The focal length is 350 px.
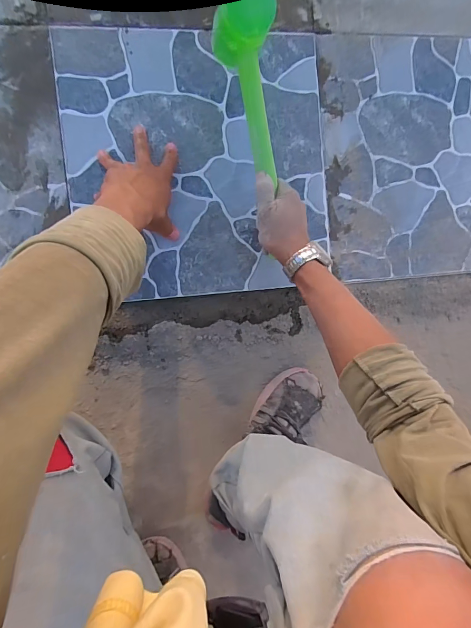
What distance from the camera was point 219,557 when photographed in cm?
60.8

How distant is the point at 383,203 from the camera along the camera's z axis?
0.59 m

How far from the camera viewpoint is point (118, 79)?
0.51 m

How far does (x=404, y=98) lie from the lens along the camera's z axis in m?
0.58

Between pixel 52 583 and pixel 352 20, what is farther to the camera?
pixel 352 20

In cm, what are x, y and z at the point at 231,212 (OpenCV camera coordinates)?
(-0.7, -16.2, 55.2)

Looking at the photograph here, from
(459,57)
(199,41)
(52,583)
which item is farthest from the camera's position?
(459,57)

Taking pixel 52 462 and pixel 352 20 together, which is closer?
pixel 52 462

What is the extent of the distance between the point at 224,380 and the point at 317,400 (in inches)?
6.38

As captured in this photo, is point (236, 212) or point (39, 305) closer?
point (39, 305)

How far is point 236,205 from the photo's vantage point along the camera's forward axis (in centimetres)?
55.2

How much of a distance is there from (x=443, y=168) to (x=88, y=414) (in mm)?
728

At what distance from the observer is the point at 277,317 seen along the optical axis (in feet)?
1.96

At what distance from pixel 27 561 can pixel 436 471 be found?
0.38m

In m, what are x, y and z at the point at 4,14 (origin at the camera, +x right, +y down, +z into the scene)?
(-0.327, -0.425, 0.491)

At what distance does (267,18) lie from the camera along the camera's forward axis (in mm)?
391

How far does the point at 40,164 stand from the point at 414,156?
60.3cm

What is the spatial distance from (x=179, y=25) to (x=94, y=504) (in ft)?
2.23

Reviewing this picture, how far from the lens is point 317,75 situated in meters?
0.56

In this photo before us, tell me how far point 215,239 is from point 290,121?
22.7 centimetres

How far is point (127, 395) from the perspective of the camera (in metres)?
0.58

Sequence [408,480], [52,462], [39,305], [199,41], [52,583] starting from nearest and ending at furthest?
1. [39,305]
2. [408,480]
3. [52,583]
4. [52,462]
5. [199,41]

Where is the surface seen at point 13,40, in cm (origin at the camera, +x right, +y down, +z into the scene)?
(-31.6, -39.0, 49.4)
